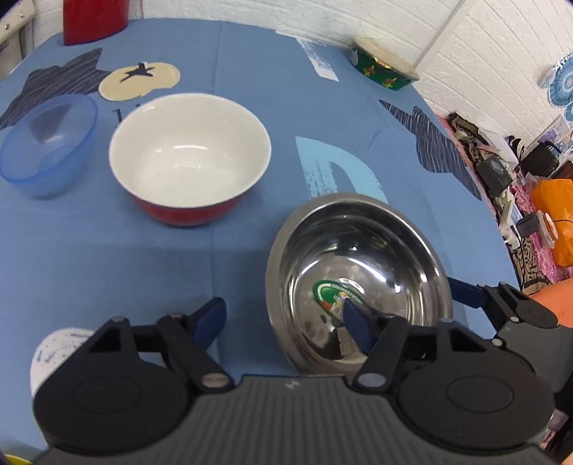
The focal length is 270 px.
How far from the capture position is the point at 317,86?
0.346 meters

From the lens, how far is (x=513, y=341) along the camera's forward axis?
4.55 inches

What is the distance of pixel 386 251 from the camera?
19.0cm

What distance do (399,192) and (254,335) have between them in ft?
0.729

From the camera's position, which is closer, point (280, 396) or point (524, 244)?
point (280, 396)

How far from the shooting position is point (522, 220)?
1.693 ft

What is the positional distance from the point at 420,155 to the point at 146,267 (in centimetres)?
37.4

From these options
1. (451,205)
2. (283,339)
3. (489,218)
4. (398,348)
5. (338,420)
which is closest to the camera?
(338,420)

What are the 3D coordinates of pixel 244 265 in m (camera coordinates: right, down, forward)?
(-0.036, 0.019, 0.185)

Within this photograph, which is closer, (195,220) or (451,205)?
(195,220)

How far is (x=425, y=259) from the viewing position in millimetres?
174

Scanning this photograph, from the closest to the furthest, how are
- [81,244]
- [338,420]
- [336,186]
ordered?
[338,420]
[81,244]
[336,186]

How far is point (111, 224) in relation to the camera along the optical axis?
0.161 metres

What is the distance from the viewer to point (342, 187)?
0.256 m

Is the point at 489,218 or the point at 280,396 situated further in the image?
the point at 489,218

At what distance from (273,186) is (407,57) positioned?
58.8 centimetres

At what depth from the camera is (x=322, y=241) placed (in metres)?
0.182

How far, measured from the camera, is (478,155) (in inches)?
25.16

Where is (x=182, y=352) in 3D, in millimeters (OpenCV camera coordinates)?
(-34, 34, 69)

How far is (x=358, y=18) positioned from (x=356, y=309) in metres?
0.605

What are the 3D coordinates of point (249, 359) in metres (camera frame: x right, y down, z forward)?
(-0.030, 0.077, 0.156)

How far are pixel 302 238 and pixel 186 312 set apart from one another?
88 millimetres

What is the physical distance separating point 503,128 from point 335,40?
784 millimetres
